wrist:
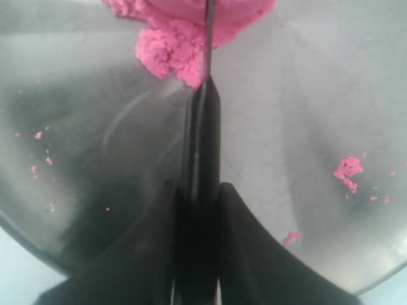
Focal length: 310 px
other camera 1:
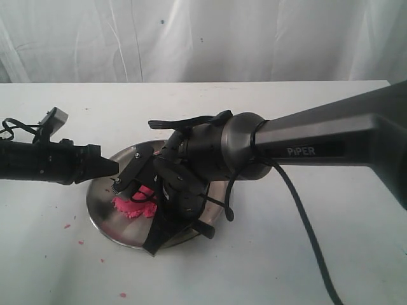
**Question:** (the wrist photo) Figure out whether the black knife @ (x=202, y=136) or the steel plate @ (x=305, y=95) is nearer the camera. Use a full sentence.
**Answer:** Between the steel plate @ (x=305, y=95) and the black knife @ (x=202, y=136), the one closer to the camera is the black knife.

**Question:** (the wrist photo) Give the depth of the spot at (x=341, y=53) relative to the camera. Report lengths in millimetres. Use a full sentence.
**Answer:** Measured from the camera, the spot at (x=341, y=53) is 146 mm away.

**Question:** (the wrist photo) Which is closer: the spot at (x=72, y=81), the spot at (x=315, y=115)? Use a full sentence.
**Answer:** Between the spot at (x=72, y=81) and the spot at (x=315, y=115), the one closer to the camera is the spot at (x=72, y=81).

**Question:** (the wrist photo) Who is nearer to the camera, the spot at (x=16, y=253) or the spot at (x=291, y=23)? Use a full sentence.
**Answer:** Between the spot at (x=16, y=253) and the spot at (x=291, y=23), the one that comes first in depth is the spot at (x=16, y=253).

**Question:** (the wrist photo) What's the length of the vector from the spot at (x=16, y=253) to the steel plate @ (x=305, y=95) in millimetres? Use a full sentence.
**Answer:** From the spot at (x=16, y=253) to the steel plate @ (x=305, y=95) it is 135 mm.

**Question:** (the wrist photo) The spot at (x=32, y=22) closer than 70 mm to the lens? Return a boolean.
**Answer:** false

